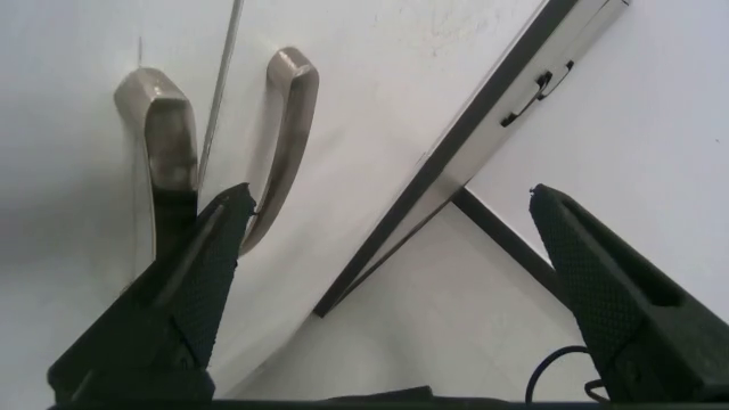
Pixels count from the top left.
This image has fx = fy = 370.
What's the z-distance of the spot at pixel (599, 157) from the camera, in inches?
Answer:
34.6 inches
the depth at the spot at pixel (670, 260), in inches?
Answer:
34.9 inches
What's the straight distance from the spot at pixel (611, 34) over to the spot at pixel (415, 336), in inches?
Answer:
31.1 inches
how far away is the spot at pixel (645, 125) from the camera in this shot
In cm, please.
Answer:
79.6 centimeters
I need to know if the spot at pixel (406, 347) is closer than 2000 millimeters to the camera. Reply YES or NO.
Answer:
YES
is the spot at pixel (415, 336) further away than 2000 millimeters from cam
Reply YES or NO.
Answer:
NO
